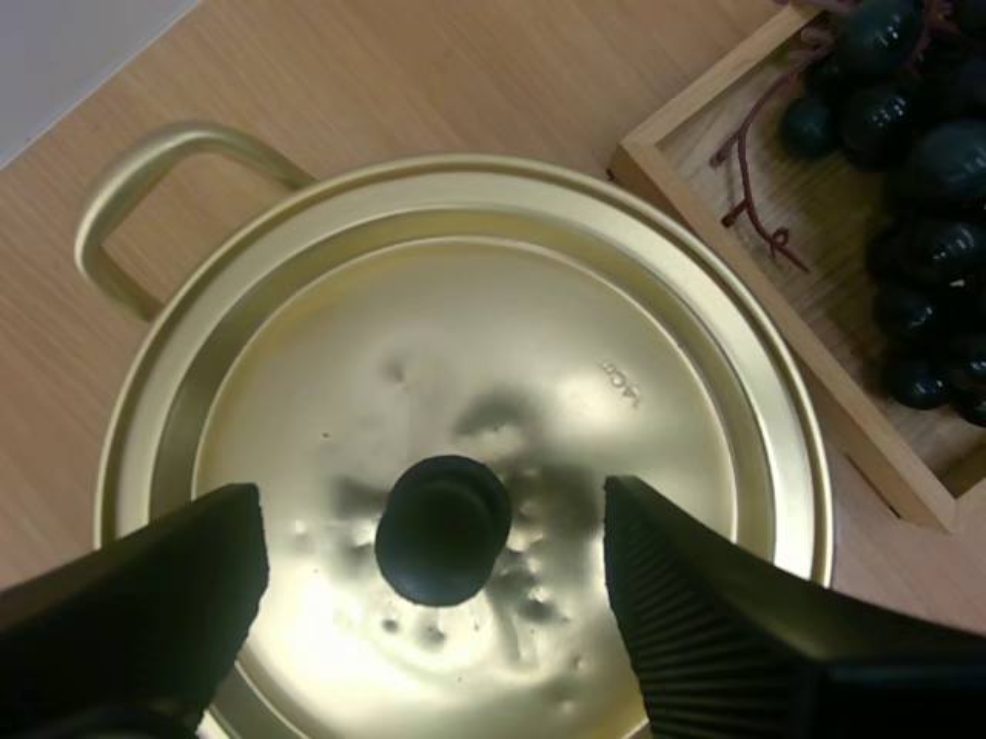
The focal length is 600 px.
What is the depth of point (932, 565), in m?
0.207
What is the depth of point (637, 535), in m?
0.101
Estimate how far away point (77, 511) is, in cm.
21.9
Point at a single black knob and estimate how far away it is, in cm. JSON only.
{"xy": [442, 528], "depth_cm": 11.3}
